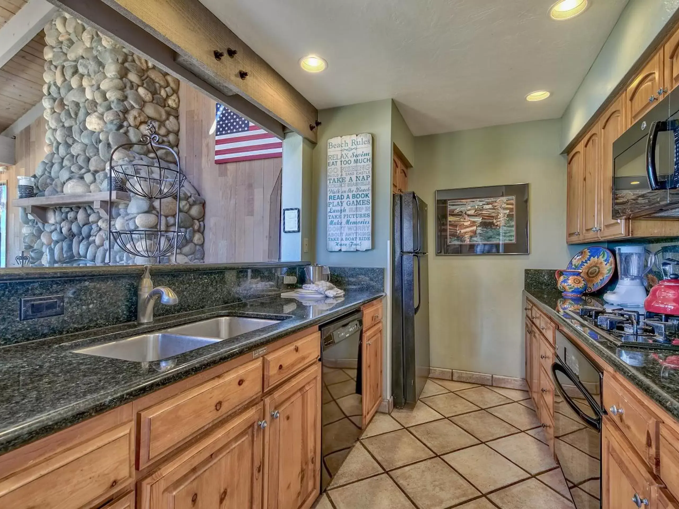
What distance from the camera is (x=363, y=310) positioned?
6.81 feet

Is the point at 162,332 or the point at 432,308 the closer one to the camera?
the point at 162,332

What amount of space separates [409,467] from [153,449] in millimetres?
1555

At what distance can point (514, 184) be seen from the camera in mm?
2941

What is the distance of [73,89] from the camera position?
3.75 metres

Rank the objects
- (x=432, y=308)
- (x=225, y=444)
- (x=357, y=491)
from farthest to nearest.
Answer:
(x=432, y=308), (x=357, y=491), (x=225, y=444)

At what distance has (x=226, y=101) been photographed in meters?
2.07

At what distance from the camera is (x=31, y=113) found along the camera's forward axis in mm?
4470

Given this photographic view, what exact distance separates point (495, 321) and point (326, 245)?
173 cm

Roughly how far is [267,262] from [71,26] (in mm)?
3879

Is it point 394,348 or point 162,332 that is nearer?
point 162,332

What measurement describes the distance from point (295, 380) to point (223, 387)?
0.43 metres

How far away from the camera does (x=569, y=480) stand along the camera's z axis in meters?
1.45

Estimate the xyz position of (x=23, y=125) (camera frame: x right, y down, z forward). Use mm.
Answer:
(-4181, -1713, 4507)

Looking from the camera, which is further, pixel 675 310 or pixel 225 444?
pixel 675 310

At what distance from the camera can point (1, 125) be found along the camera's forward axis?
175 inches

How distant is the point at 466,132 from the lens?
311 centimetres

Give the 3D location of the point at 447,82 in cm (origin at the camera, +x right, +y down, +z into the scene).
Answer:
(76, -120, 224)

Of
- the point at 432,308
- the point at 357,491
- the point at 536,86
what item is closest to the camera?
the point at 357,491

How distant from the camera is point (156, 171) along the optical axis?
3.55m

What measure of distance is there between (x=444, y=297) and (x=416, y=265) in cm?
82

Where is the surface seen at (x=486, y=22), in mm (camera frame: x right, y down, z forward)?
(759, -1192, 1647)

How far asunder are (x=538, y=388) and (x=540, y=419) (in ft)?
0.64
